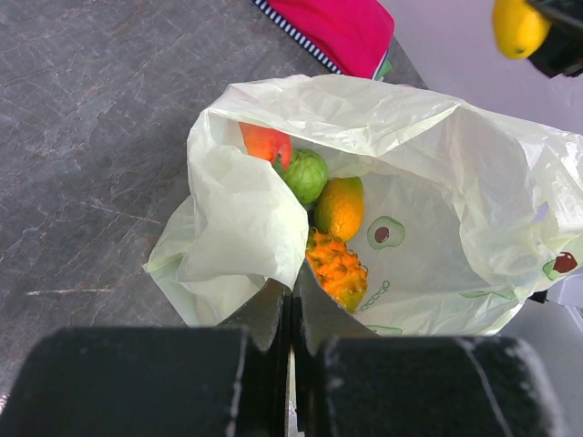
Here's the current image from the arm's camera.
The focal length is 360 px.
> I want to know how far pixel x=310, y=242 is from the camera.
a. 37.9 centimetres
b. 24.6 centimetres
a
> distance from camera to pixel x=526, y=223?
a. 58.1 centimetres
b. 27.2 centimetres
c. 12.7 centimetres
b
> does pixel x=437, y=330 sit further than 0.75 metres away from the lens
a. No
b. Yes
a
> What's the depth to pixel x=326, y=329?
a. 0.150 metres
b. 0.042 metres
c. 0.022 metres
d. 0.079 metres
d
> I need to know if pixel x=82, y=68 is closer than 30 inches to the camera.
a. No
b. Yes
b
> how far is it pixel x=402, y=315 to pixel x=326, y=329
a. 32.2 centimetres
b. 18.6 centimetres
a
